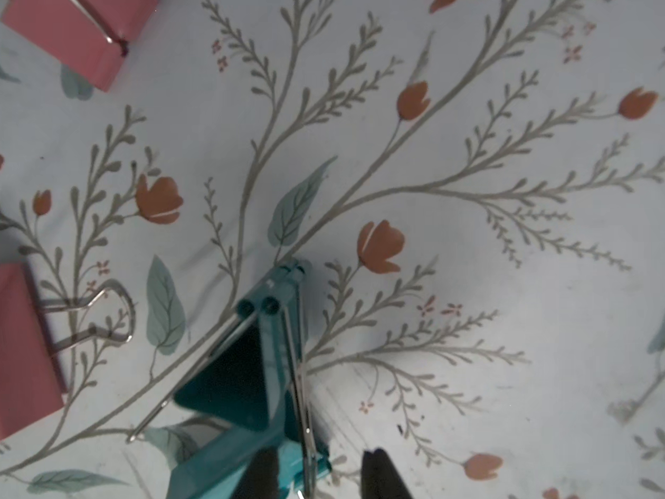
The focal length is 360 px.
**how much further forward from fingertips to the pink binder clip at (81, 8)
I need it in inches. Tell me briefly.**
About 2.2 inches.

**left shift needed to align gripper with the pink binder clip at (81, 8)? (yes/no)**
yes

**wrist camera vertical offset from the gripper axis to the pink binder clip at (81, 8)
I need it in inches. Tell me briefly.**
Shift 4.1 inches up to line up.

